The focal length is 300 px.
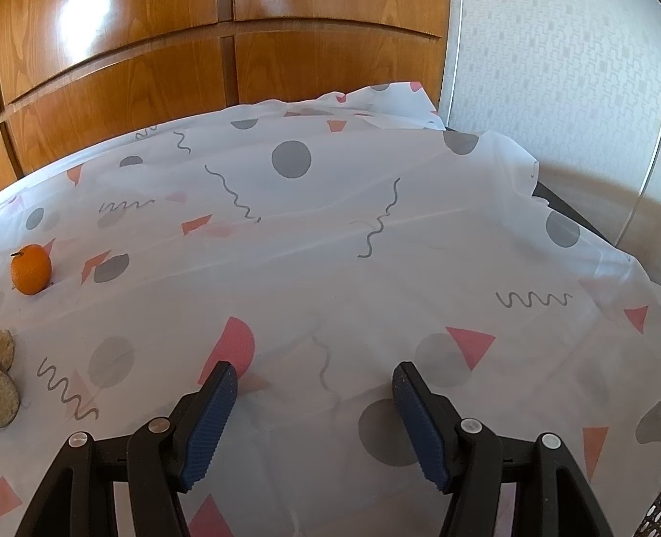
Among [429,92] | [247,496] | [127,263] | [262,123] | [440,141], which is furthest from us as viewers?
[429,92]

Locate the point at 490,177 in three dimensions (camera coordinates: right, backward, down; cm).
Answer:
(12.7, -20.4, -7.3)

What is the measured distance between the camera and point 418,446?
0.078m

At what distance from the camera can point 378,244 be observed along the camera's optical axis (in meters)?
0.183

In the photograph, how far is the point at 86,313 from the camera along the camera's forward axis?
0.432 ft

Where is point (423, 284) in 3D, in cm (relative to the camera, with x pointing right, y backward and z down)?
(5.2, -16.0, 0.9)

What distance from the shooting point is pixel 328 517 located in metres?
0.074

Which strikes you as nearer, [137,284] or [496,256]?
[137,284]

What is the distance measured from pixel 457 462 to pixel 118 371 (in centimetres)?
14.4

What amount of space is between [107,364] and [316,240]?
0.460 feet

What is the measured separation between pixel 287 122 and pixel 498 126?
35.0cm

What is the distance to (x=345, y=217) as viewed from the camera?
0.202m

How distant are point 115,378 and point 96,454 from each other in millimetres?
65

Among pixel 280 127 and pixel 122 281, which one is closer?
pixel 122 281

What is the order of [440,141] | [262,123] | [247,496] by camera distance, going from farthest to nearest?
[262,123] > [440,141] > [247,496]

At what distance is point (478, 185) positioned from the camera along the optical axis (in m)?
0.208

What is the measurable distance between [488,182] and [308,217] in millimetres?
145

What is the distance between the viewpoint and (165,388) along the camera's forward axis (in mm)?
107

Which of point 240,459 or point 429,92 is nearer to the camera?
point 240,459

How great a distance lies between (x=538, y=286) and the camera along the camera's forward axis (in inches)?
6.47

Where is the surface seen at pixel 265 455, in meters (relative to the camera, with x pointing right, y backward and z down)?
(-0.023, -0.091, 0.068)

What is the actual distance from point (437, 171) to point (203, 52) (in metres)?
0.350

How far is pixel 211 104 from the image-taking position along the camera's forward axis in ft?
1.180
